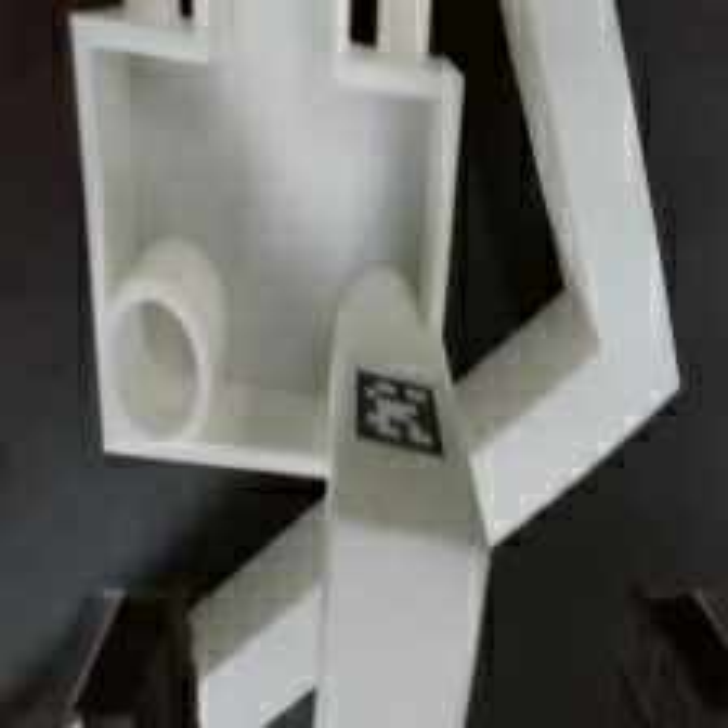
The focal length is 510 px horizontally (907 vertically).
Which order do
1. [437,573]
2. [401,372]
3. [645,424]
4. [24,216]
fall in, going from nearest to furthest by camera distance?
[437,573] < [401,372] < [24,216] < [645,424]

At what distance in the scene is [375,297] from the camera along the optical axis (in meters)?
0.165

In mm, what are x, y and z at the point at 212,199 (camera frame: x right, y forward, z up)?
(-51, 168, 29)

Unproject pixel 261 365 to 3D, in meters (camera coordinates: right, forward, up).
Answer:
(-0.038, 0.182, -0.001)

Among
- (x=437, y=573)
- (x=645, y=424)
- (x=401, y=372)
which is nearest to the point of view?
(x=437, y=573)

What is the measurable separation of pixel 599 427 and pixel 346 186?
91mm

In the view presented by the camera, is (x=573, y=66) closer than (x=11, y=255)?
Yes

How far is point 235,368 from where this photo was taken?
18.2 cm

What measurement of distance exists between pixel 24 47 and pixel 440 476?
0.149 m

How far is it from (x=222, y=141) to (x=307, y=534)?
84 mm

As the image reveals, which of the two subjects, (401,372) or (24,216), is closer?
(401,372)

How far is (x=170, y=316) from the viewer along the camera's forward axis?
175mm

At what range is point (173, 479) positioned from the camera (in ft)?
0.640

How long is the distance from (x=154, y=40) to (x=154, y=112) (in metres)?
0.032

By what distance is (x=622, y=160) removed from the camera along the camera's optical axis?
0.467 ft

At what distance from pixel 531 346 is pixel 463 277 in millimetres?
26

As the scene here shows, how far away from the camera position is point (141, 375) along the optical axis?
0.164 meters

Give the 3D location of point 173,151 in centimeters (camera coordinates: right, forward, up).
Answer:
(-6.2, 16.4, 3.7)

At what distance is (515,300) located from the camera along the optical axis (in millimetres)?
182

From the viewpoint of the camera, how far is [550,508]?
0.203m

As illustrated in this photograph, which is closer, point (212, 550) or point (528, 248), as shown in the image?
point (528, 248)

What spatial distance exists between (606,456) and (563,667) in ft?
0.191

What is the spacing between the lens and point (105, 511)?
198mm
